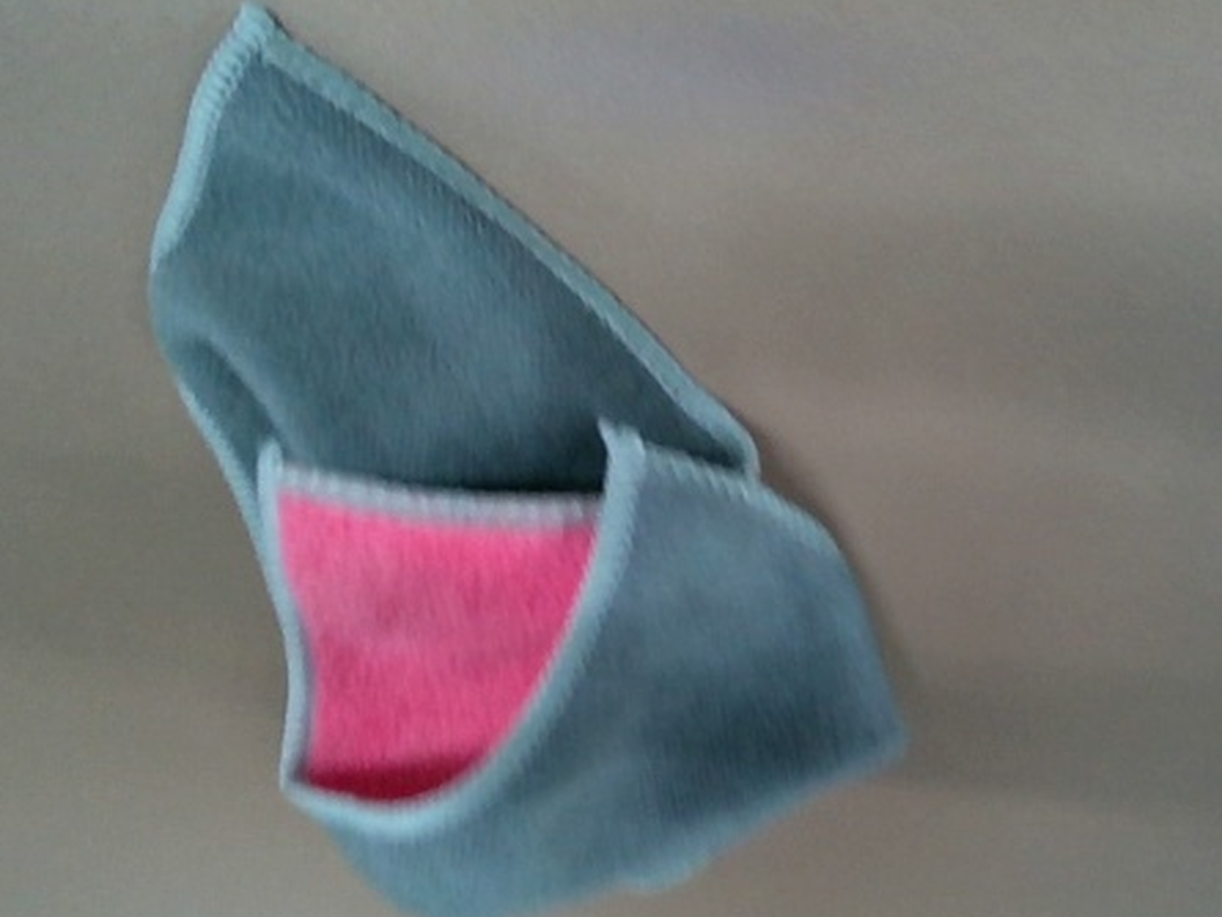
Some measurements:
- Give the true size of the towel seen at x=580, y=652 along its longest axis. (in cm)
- 18.2 centimeters or so.
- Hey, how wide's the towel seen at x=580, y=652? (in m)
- 0.102 meters wide.
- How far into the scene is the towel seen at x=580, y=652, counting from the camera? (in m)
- That's 0.193 meters.
